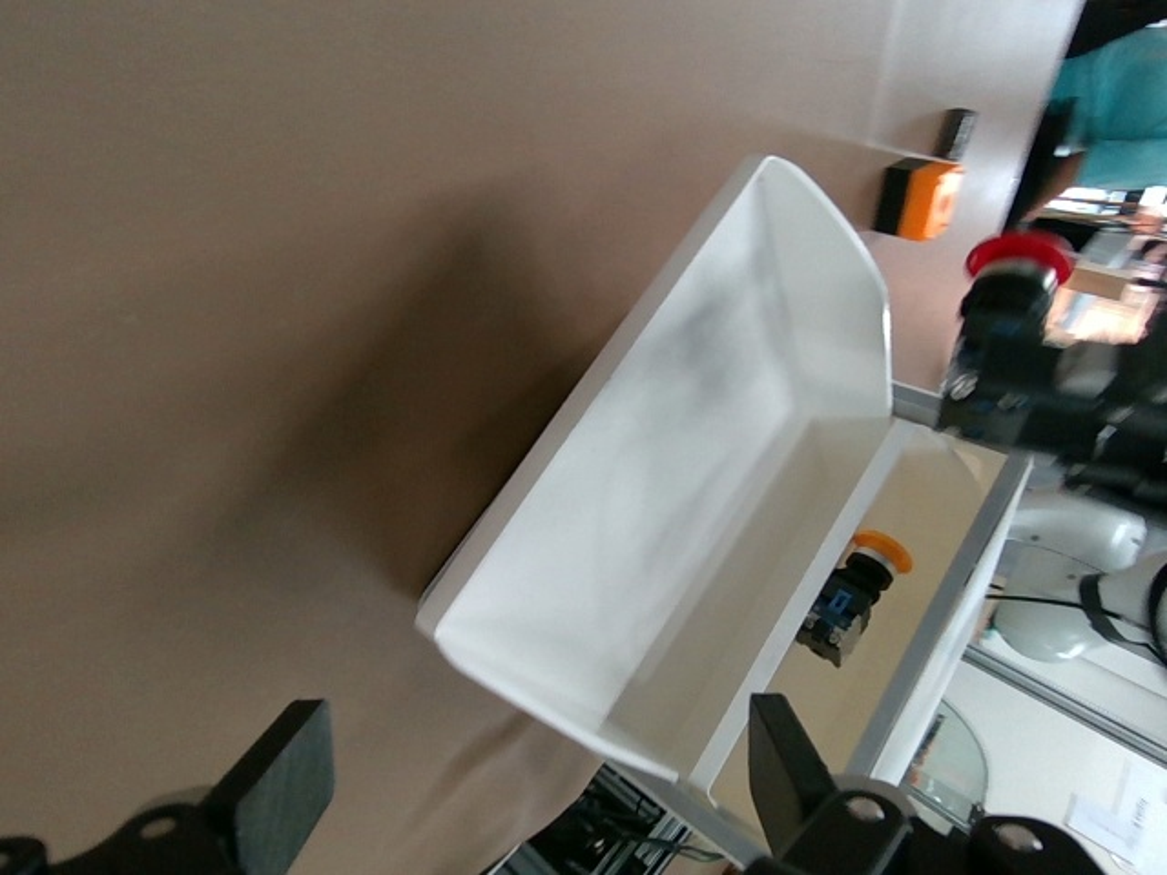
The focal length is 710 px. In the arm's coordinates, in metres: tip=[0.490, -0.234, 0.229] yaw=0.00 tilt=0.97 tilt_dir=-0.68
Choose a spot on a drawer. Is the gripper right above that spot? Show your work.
Drawer: pixel (693, 474)
Where the gripper would land: (136, 383)
Error right in the image ≈ 0.207 m
Error up in the image ≈ -0.102 m
Image right, in the arm's axes = (cos(yaw), sin(yaw)) = (cos(0.00), sin(0.00)) = (1.000, 0.000)
Image up, in the arm's axes = (-sin(yaw), cos(yaw)) = (0.000, 1.000)
Move = error right × image right + error up × image up = 0.207 × (1.000, 0.000) + (-0.102) × (0.000, 1.000) = (0.207, -0.102) m
New position = tip + move = (0.490, -0.234) + (0.207, -0.102) = (0.697, -0.336) m
Distance to move = √(0.207² + (-0.102)²) = 0.231 m
Lined up (within 0.02 m)? 0.231 ≥ 0.02, so no
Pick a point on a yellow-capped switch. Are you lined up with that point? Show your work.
Yellow-capped switch: pixel (856, 595)
Where the gripper would land: (136, 383)
Error right in the image ≈ 0.245 m
Error up in the image ≈ -0.167 m
Image right, in the arm's axes = (cos(yaw), sin(yaw)) = (cos(0.00), sin(0.00)) = (1.000, 0.000)
Image up, in the arm's axes = (-sin(yaw), cos(yaw)) = (0.000, 1.000)
Move = error right × image right + error up × image up = 0.245 × (1.000, 0.000) + (-0.167) × (0.000, 1.000) = (0.245, -0.167) m
New position = tip + move = (0.490, -0.234) + (0.245, -0.167) = (0.735, -0.401) m
Distance to move = √(0.245² + (-0.167)²) = 0.297 m
Lined up (within 0.02 m)? 0.297 ≥ 0.02, so no
